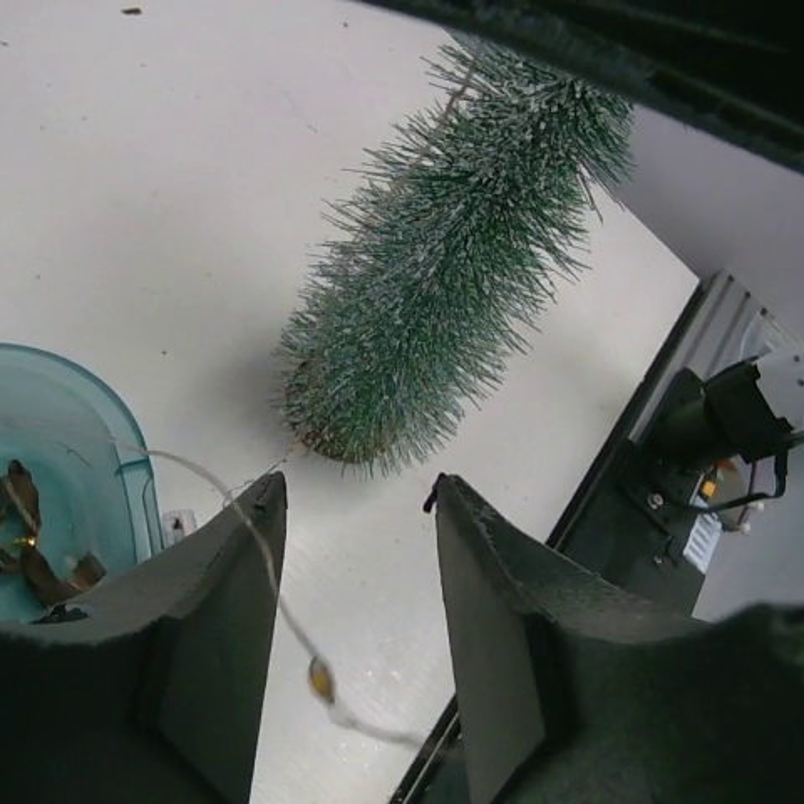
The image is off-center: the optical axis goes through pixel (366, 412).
[request] How far and in which direction is the tree from the gripper's fingertips? Give it as x, y, z in mm using camera axes x right, y down, z forward.
[reply] (46, -104, 146)
